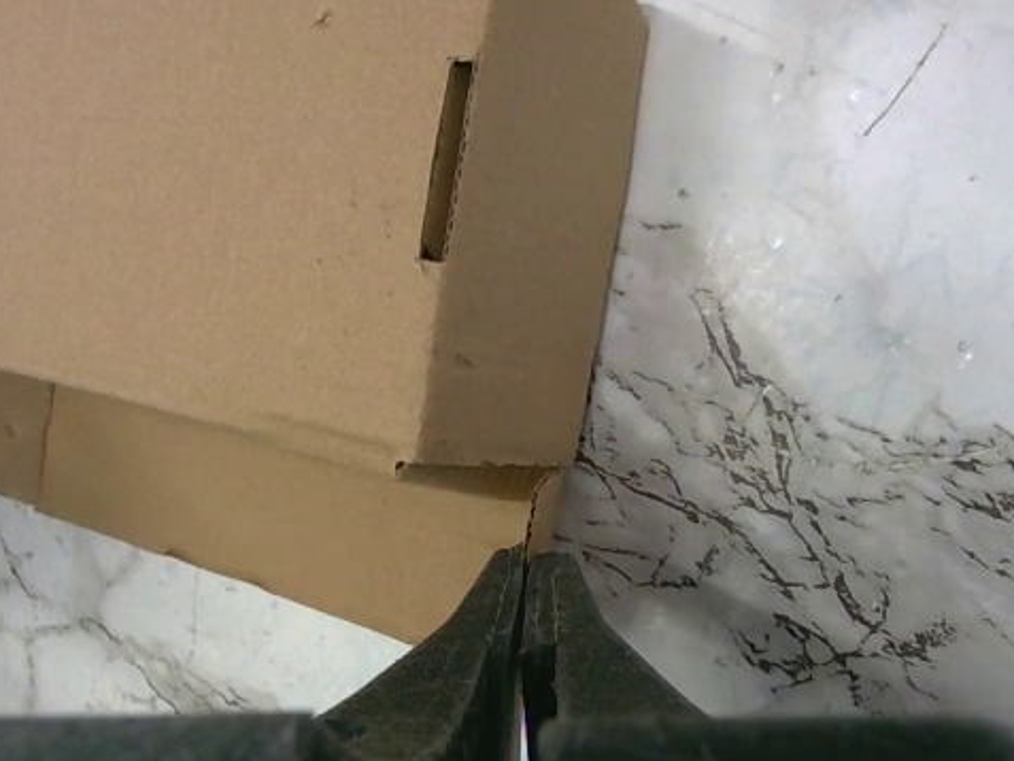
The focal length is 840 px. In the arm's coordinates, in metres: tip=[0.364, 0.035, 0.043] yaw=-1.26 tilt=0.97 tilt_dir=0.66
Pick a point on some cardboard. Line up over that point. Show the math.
Cardboard: at (383, 553)
Where the gripper would land: (598, 550)
Offset right in the picture ≈ -0.055 m
Offset up in the picture ≈ -0.003 m
Picture right, in the arm's axes = (cos(yaw), sin(yaw)) = (cos(-1.26), sin(-1.26)) = (0.306, -0.952)
Picture up, in the arm's axes = (-sin(yaw), cos(yaw)) = (0.952, 0.306)
Move = offset right · picture right + offset up · picture up = -0.055 · (0.306, -0.952) + (-0.003) · (0.952, 0.306) = (-0.020, 0.051) m
Goal = tip + move = (0.364, 0.035) + (-0.020, 0.051) = (0.344, 0.086) m
Length of the move = √((-0.020)² + 0.051²) = 0.055 m
Lined up to begin with (within 0.02 m)? 0.055 ≥ 0.02, so no
